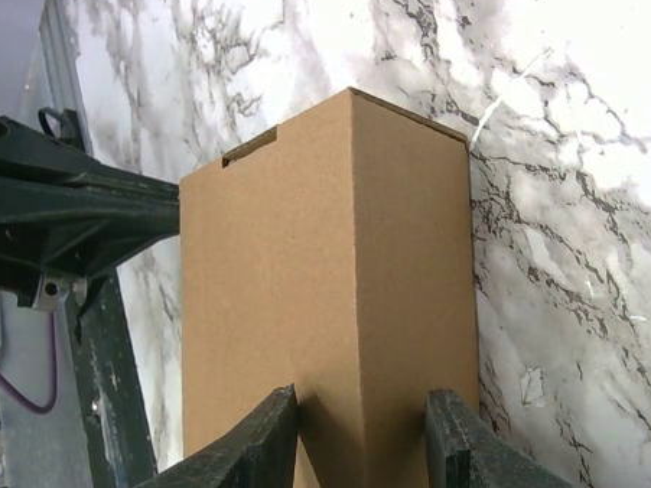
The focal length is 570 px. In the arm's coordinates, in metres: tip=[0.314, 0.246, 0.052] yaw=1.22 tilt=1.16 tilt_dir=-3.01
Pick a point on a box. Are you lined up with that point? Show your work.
Box: at (326, 250)
Spot straight below the gripper: (363, 398)
Error right in the image ≈ 0.000 m
Error up in the image ≈ 0.037 m
Image right, in the arm's axes = (cos(yaw), sin(yaw)) = (cos(1.22), sin(1.22)) = (0.344, 0.939)
Image up, in the arm's axes = (-sin(yaw), cos(yaw)) = (-0.939, 0.344)
Move = error right · image right + error up · image up = 0.000 · (0.344, 0.939) + 0.037 · (-0.939, 0.344) = (-0.035, 0.013) m
Target = tip + move = (0.314, 0.246) + (-0.035, 0.013) = (0.279, 0.259) m
Distance to move = √((-0.035)² + 0.013²) = 0.037 m
Lined up (within 0.02 m)? 0.037 ≥ 0.02, so no
